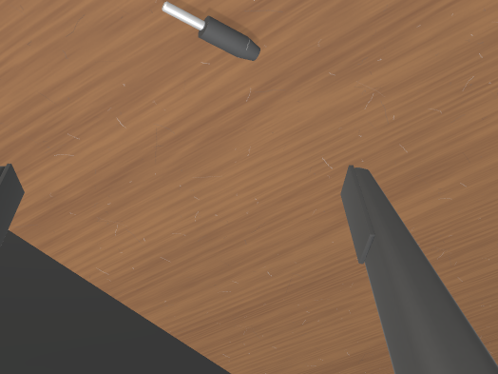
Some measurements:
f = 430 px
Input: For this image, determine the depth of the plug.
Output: 17.2 cm
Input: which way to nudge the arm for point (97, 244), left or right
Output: Left
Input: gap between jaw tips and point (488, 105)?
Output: 18.6 cm
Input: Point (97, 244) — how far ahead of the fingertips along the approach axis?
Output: 7.6 cm
